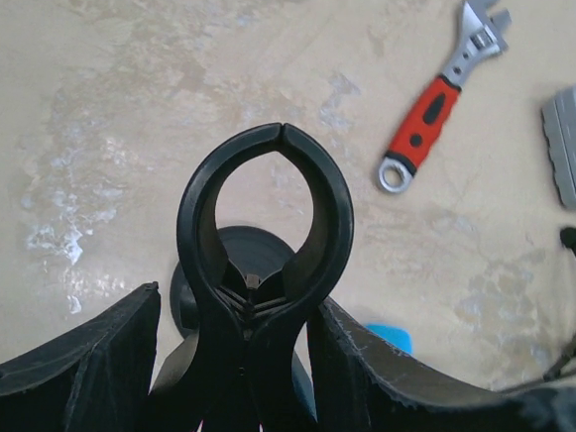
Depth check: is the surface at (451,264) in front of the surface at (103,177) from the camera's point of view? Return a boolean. False
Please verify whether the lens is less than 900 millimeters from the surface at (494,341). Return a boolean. True
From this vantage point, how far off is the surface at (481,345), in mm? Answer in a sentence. Relative to the camera, the surface at (481,345) sits at a depth of 386 millimeters.
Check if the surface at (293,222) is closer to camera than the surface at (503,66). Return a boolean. True
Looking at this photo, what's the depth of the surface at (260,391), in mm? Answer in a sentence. The camera is separated from the surface at (260,391) by 109 millimeters.
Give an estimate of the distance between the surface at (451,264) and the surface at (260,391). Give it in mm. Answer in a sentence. The distance from the surface at (451,264) to the surface at (260,391) is 327 millimeters.
